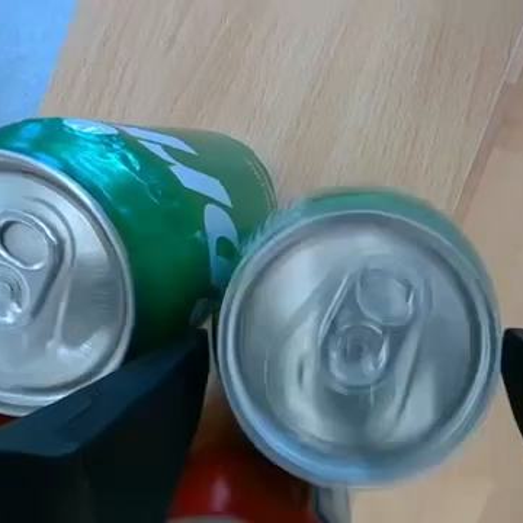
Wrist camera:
Input: Pick the green Sprite can at pixel 66,230 as your reference: is the slim can at pixel 361,329 to the left or to the right in the frame?
Output: right
Input: With the slim can at pixel 361,329 as the reference, is the green Sprite can at pixel 66,230 down or up on screen?
Output: up
